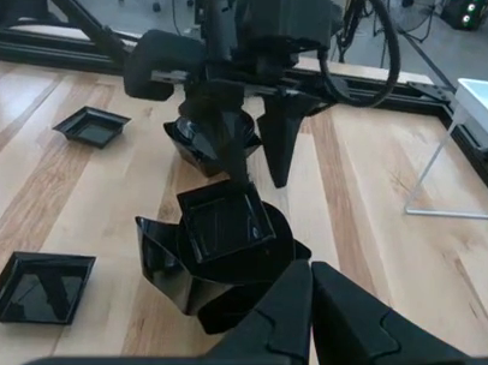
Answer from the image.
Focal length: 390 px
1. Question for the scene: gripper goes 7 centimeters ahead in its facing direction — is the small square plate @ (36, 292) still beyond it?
yes
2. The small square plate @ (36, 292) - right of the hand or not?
no
